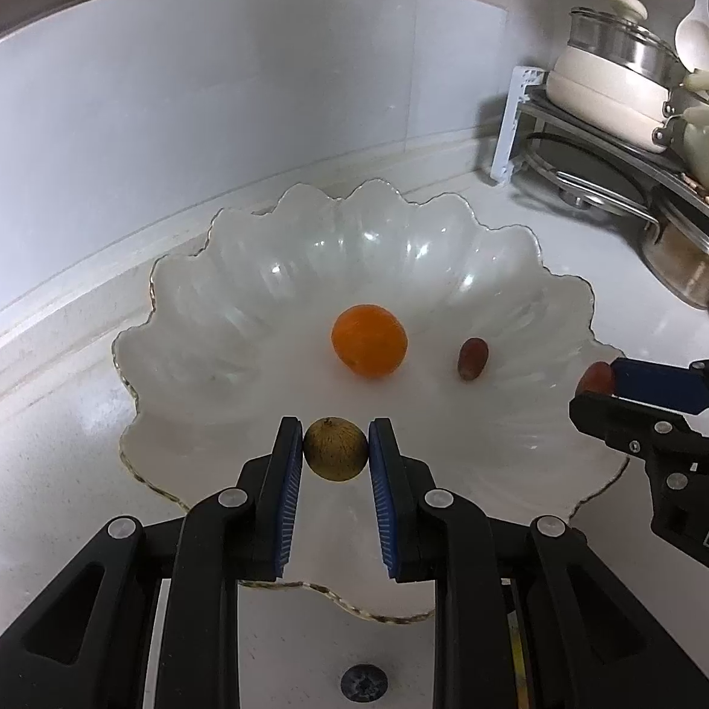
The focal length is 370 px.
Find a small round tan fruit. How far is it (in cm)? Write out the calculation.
Location: (333, 446)
Endpoints: (335, 417), (335, 481)
Span in the image = 481 − 417 = 64 px
True span ≈ 2.1 cm
Depth = focal length × true span / span in the image = 370 × 2.1 / 64 = 12.1 cm
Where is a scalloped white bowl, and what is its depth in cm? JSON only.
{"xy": [233, 350], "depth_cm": 23.8}
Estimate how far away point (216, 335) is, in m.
0.23
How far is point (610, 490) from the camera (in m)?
0.18
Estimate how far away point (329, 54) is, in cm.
24.8
